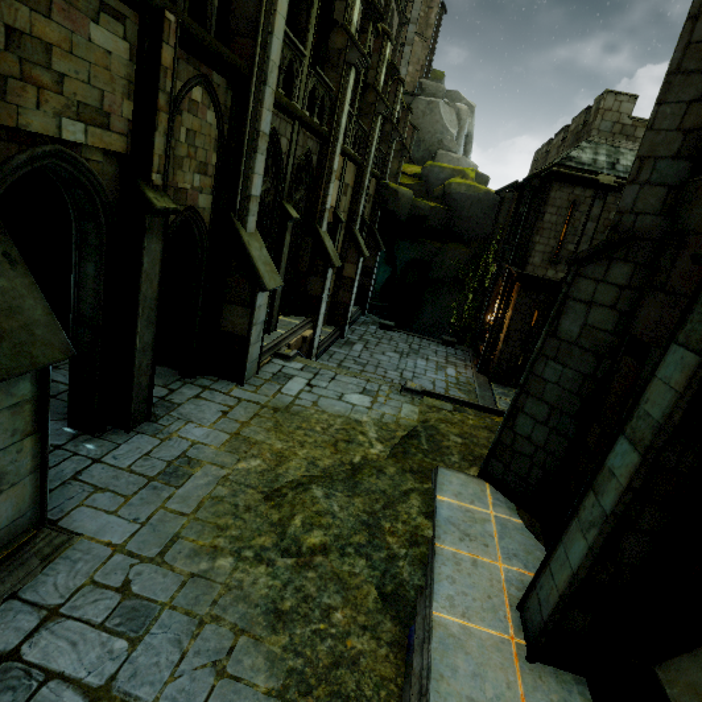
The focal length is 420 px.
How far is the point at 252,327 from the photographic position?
386 inches

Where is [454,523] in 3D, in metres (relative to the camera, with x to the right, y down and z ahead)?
(1.63, 2.65, 6.63)

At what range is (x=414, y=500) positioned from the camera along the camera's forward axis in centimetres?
718

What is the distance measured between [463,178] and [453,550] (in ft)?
98.5

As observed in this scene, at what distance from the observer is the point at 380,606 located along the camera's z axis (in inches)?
212

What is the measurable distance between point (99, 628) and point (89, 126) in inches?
231

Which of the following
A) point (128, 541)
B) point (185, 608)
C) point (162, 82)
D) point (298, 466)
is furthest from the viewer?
point (298, 466)

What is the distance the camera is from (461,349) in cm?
2497

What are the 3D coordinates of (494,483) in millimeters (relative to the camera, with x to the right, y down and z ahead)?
(2634, 2395, 7721)

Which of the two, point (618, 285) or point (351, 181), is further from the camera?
point (351, 181)

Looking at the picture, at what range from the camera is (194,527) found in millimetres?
6012

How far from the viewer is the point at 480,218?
29.4 m

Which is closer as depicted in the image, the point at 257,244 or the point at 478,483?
the point at 478,483

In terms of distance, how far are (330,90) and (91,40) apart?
957cm

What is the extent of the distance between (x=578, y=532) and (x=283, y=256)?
10.3 m

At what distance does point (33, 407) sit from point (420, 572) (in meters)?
5.08

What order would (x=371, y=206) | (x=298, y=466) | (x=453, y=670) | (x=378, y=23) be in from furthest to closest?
(x=371, y=206) > (x=378, y=23) > (x=298, y=466) > (x=453, y=670)

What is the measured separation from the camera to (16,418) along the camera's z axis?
4.60 m

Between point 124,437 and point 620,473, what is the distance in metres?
7.40

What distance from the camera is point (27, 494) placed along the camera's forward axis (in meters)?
5.04

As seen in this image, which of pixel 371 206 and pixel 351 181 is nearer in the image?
pixel 351 181

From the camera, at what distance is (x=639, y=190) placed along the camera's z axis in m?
5.55

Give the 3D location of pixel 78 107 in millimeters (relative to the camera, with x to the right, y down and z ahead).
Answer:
(-3384, -3053, 5286)
